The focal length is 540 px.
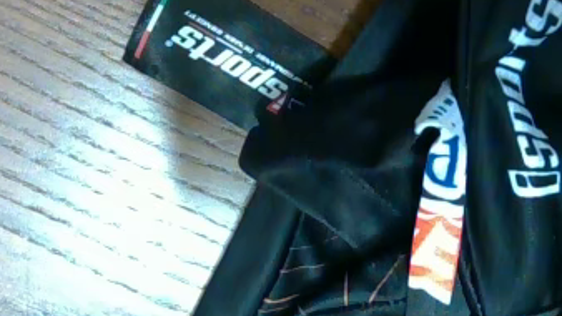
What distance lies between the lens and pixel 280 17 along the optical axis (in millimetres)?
142

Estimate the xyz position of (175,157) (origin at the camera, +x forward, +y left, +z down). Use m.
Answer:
(0.153, 0.029, 0.000)

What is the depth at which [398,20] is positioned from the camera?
13.8 cm

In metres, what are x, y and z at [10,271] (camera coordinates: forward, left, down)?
(0.163, 0.080, 0.034)

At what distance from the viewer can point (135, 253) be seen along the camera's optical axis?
16.1 centimetres

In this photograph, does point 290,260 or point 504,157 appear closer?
point 504,157

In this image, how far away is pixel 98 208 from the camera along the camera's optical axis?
6.19 inches

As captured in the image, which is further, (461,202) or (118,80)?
(118,80)

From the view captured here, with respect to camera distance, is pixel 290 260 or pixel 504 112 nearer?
pixel 504 112

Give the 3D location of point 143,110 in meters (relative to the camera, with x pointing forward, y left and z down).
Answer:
(0.149, 0.037, -0.013)

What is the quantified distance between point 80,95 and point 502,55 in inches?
4.37

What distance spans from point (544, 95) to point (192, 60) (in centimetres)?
9.5

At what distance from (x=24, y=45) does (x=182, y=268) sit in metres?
0.074

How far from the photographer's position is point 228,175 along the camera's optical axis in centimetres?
15.4

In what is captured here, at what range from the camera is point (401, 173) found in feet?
0.416

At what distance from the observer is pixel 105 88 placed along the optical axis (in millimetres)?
148

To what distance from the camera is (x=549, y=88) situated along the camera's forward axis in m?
0.143

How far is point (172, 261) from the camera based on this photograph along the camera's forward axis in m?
0.162

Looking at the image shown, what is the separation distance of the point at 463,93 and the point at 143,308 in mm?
112

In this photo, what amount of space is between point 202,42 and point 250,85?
0.65 inches
